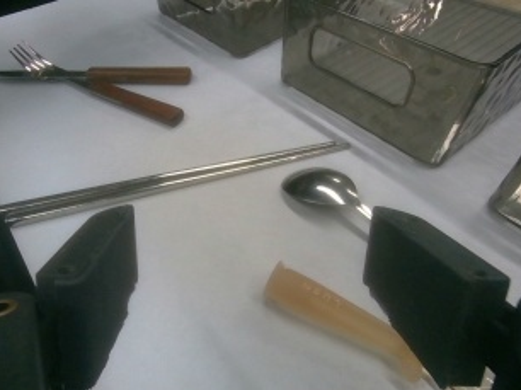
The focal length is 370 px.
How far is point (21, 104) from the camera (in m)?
0.332
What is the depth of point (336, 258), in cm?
21.1
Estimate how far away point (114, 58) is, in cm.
37.2
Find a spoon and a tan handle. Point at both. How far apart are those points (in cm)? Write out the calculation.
Spoon: pixel (319, 186), depth ≈ 23.5 cm
Tan handle: pixel (293, 292), depth ≈ 18.3 cm
Offset across the image ≈ 6.1 cm
Depth offset = 23.5 - 18.3 = 5.2 cm
Straight-line distance = √(offset across the image² + depth offset²) = √(6.1² + 5.2²) = 8.0 cm
